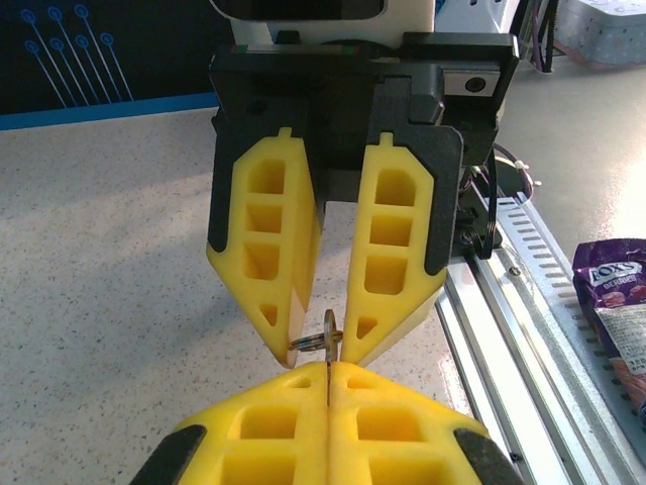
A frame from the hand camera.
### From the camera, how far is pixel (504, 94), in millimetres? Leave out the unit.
123

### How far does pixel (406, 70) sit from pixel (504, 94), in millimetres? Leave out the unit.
35

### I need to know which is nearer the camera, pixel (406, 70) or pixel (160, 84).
pixel (406, 70)

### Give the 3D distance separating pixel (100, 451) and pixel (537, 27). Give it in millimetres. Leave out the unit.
707

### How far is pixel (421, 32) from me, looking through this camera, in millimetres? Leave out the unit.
119

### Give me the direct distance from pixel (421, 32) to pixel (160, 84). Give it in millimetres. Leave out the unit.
625

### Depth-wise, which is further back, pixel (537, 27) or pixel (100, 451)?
pixel (537, 27)

